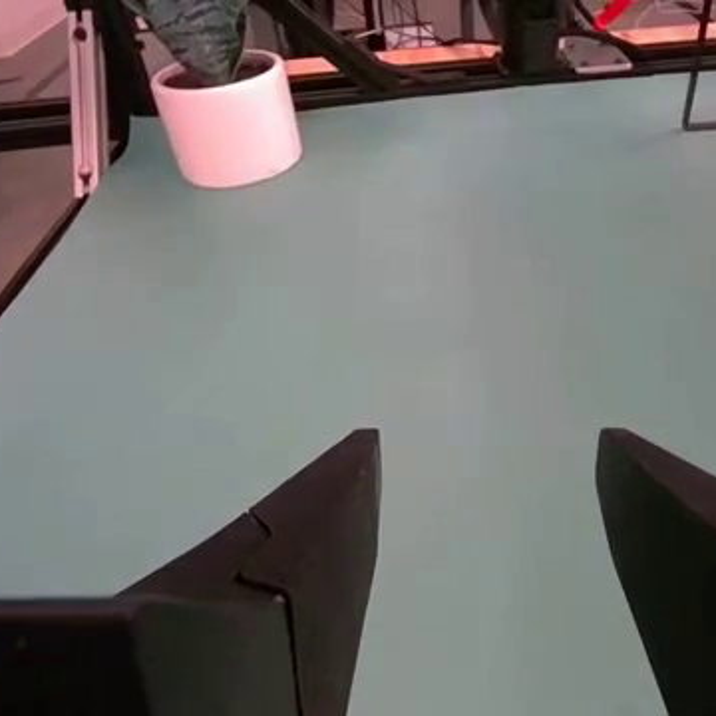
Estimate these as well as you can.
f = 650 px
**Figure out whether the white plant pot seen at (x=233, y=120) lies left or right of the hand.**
Left, as far as I can tell.

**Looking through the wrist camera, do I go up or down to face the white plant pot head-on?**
It has to go up to point at the white plant pot.

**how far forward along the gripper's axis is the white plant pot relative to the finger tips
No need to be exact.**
Estimated 40 centimetres.

